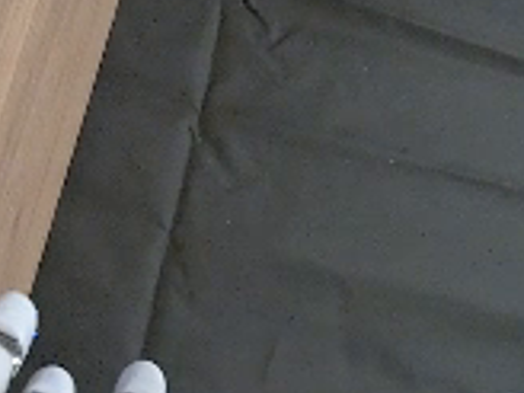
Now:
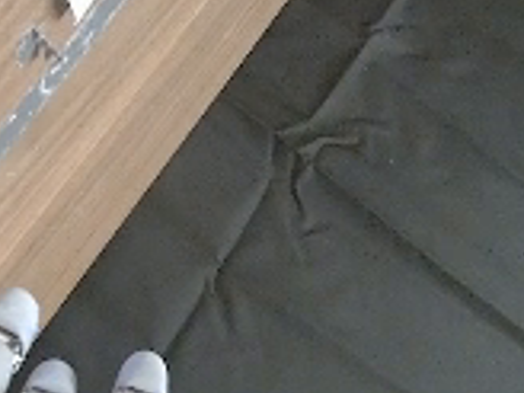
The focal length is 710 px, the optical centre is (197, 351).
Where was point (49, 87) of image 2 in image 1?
out of view
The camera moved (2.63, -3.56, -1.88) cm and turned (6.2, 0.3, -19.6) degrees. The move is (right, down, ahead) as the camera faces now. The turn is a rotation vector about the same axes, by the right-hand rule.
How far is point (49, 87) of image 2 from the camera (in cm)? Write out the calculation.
Same point in image 1: out of view, so can't triangulate
Depth by eye ≈ 27.9 cm
